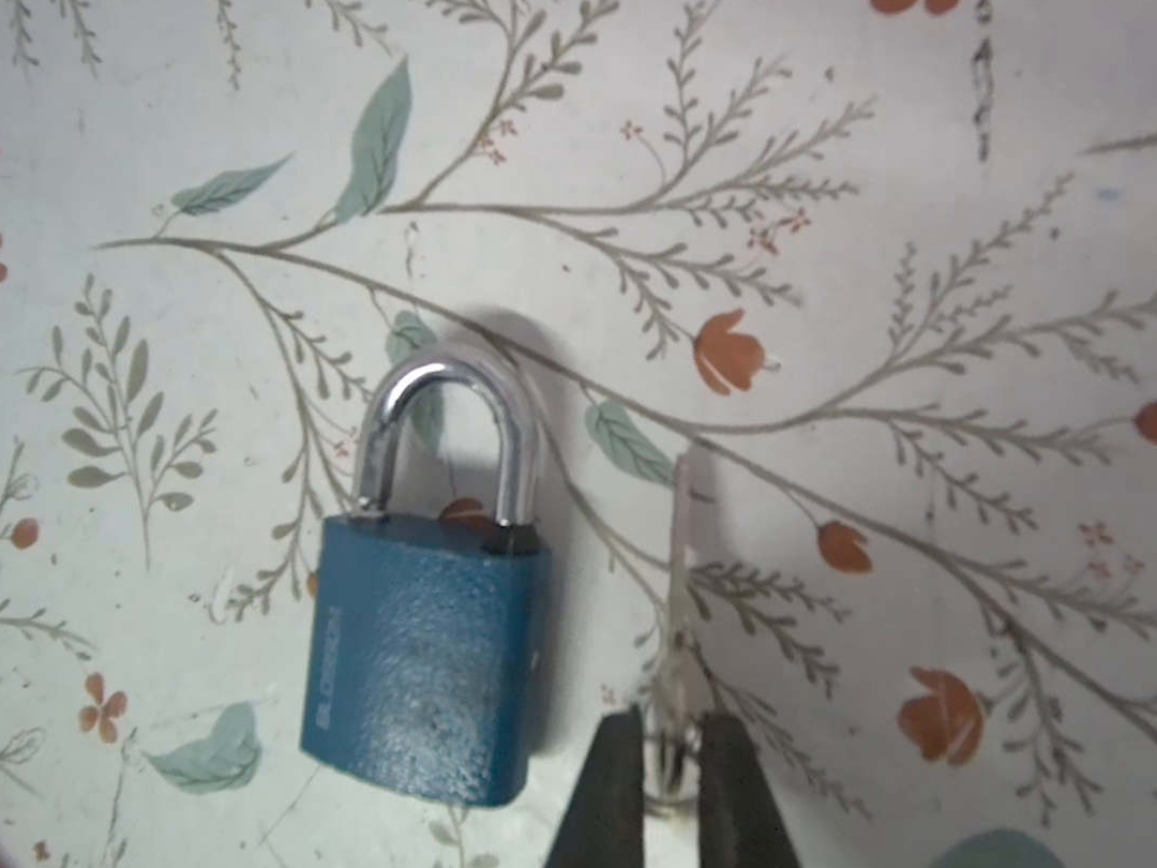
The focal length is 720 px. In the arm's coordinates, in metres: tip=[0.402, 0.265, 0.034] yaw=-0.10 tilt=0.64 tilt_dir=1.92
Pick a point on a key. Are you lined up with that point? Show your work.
Key: pixel (682, 533)
Spot straight below the gripper: (695, 711)
Gap right in the image ≈ -0.001 m
Gap up in the image ≈ 0.024 m
Image right, in the arm's axes = (cos(yaw), sin(yaw)) = (cos(-0.10), sin(-0.10)) = (0.995, -0.100)
Image up, in the arm's axes = (-sin(yaw), cos(yaw)) = (0.100, 0.995)
Move = gap right * image right + gap up * image up = -0.001 * (0.995, -0.100) + 0.024 * (0.100, 0.995) = (0.001, 0.024) m
Target = tip + move = (0.402, 0.265) + (0.001, 0.024) = (0.403, 0.289) m
Length of the move = sqrt(0.001^2 + 0.024^2) = 0.024 m
Lined up (within 0.02 m)? 0.024 >= 0.02, so no
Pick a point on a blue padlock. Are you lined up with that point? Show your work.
Blue padlock: pixel (431, 656)
Spot straight below the gripper: (695, 711)
Gap right in the image ≈ -0.036 m
Gap up in the image ≈ 0.008 m
Image right, in the arm's axes = (cos(yaw), sin(yaw)) = (cos(-0.10), sin(-0.10)) = (0.995, -0.100)
Image up, in the arm's axes = (-sin(yaw), cos(yaw)) = (0.100, 0.995)
Move = gap right * image right + gap up * image up = -0.036 * (0.995, -0.100) + 0.008 * (0.100, 0.995) = (-0.035, 0.012) m
Target = tip + move = (0.402, 0.265) + (-0.035, 0.012) = (0.367, 0.277) m
Length of the move = sqrt((-0.035)^2 + 0.012^2) = 0.037 m
Lined up (within 0.02 m)? 0.037 >= 0.02, so no
